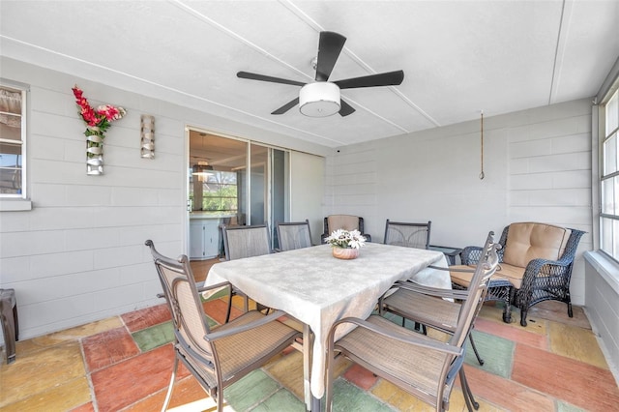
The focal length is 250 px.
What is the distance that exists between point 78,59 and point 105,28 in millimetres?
675

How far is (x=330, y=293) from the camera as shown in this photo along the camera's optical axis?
136 centimetres

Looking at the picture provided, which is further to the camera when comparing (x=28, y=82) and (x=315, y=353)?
(x=28, y=82)

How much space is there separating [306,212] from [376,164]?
1.67m

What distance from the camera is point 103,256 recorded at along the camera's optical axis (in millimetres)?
2658

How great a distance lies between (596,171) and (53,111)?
227 inches

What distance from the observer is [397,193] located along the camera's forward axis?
455 centimetres

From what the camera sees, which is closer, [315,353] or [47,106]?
[315,353]

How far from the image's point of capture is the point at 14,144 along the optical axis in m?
2.27

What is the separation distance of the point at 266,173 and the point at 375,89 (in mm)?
2406

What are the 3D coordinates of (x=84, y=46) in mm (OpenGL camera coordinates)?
(-1824, 1290, -2029)

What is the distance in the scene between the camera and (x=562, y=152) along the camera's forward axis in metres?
3.09

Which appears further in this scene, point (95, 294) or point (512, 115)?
point (512, 115)

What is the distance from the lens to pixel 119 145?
2752 mm

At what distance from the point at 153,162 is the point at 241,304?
2.01m

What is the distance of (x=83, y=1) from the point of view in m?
1.58

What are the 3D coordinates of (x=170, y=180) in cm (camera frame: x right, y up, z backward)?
(-174, 32, -314)

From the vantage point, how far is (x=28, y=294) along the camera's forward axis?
7.45ft

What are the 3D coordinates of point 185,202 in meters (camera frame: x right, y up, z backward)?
(-1.62, 0.04, -3.27)

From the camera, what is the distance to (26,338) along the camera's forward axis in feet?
7.39

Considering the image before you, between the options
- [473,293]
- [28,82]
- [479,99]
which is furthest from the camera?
[479,99]

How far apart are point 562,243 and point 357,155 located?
331 centimetres

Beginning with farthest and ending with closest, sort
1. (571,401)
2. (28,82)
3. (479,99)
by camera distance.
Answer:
1. (479,99)
2. (28,82)
3. (571,401)
